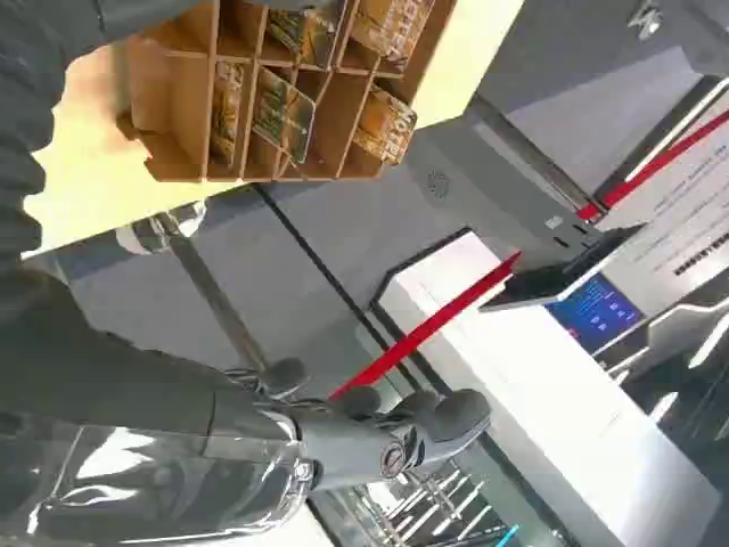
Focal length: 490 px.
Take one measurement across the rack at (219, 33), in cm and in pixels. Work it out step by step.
Real size ~ 20.4 cm
Edge pixels: (130, 91), (417, 91)
Apparent size = 417 - 130 = 287 px
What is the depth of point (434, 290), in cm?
388.5
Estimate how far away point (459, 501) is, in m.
3.954
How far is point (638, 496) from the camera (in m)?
3.338
